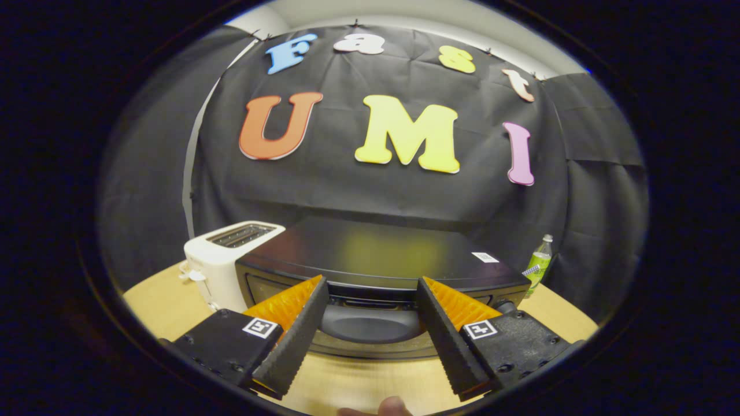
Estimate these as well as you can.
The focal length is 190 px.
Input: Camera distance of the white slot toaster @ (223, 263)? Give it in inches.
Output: 6.5
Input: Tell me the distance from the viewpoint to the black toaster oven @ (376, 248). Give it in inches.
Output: 9.6
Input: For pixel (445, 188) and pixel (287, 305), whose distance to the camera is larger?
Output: pixel (445, 188)
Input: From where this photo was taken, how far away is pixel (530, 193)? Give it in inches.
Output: 22.7
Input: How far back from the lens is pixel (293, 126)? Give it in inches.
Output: 20.1
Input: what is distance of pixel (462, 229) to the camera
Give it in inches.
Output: 23.0
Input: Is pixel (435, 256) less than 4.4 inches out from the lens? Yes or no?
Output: no
